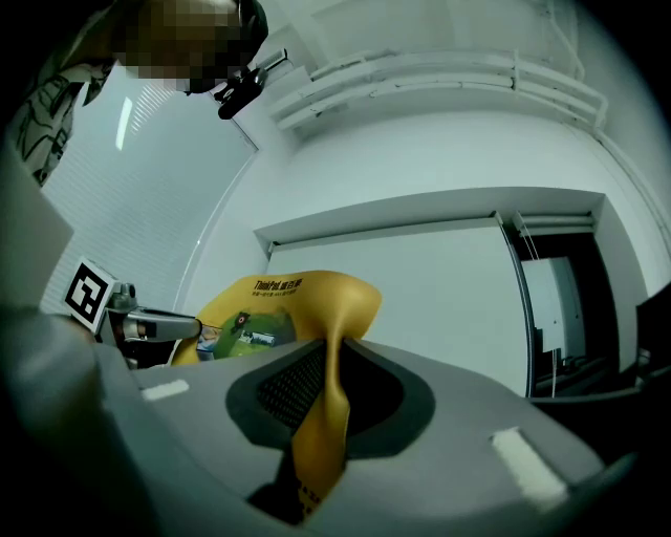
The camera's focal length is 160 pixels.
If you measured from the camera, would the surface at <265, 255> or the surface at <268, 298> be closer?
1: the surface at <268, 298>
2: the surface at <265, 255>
1
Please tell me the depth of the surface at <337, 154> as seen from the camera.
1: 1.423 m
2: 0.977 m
2
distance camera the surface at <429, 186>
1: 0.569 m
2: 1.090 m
1
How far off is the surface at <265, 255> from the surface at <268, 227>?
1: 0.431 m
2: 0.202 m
2
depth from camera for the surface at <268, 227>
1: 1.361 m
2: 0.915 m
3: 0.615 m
2
